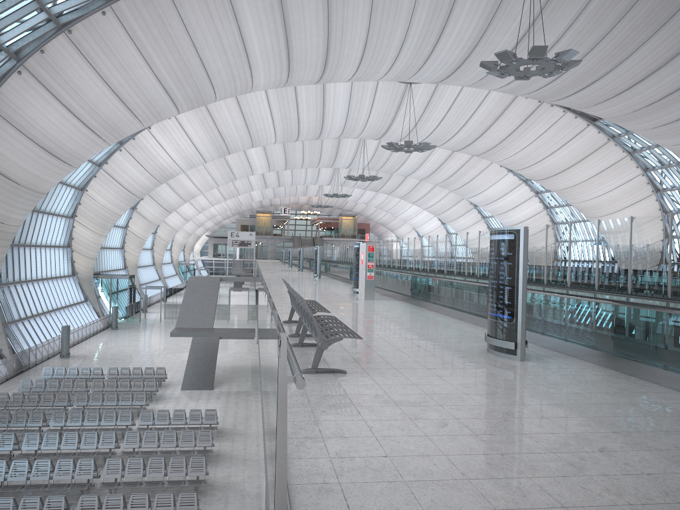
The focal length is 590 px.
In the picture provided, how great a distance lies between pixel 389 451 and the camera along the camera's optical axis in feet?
14.0

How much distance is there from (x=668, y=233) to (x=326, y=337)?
5745 millimetres

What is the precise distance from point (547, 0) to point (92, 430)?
26183 millimetres

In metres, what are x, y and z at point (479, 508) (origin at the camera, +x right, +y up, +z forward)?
(0.79, -1.44, 3.34)

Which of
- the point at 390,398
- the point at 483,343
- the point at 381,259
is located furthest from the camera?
the point at 381,259

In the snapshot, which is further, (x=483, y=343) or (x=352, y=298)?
(x=352, y=298)

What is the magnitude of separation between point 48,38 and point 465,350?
73.5 ft

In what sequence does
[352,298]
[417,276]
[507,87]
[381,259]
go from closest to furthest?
[417,276]
[352,298]
[381,259]
[507,87]

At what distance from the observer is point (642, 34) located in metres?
28.8

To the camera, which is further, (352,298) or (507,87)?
(507,87)

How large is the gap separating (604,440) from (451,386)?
200 cm

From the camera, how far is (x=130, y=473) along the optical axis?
15853mm

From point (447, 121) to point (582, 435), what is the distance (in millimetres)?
45306

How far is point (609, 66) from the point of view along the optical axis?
31.1 meters

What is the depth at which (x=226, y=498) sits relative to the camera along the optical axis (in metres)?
15.3

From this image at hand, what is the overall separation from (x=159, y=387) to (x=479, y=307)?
19.3 m

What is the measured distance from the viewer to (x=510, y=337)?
27.4 feet

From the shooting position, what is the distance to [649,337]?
285 inches

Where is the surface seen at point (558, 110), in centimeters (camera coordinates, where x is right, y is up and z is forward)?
(1689, 1119, 4561)

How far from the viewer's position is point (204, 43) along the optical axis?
87.9ft

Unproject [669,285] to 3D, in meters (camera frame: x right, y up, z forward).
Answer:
(5.06, -0.46, 9.03)

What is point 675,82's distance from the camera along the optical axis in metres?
31.4

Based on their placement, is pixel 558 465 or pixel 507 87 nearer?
pixel 558 465
